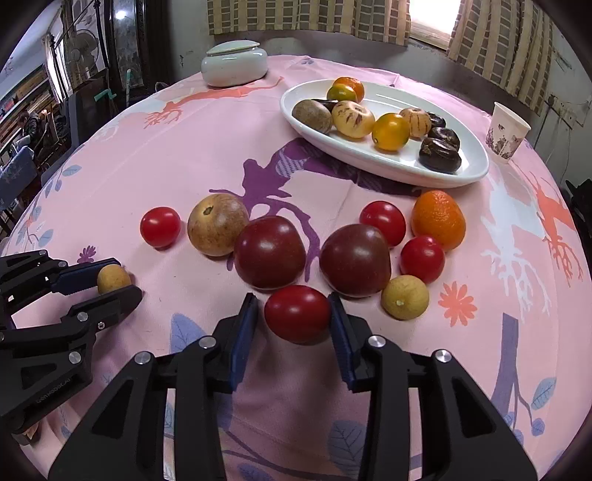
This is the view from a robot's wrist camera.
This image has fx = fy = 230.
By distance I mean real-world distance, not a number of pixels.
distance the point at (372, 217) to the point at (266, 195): 3 in
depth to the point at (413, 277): 4 in
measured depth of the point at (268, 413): 4 in
